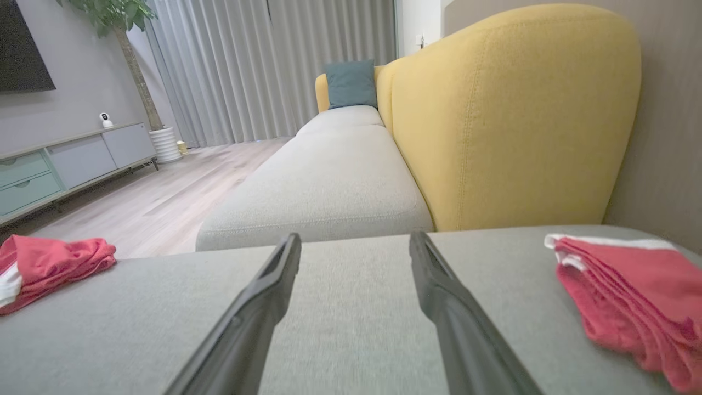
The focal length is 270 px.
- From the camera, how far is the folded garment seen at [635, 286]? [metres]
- I'd say 0.204 m.
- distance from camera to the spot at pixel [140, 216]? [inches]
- 65.7 in or so.
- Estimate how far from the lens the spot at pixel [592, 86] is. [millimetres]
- It's 399 mm away.
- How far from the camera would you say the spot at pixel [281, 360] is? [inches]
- Somewhere near 9.4 in.
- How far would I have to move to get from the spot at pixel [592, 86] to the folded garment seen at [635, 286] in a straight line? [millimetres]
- The distance is about 354 mm.
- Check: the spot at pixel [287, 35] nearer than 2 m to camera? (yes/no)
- no
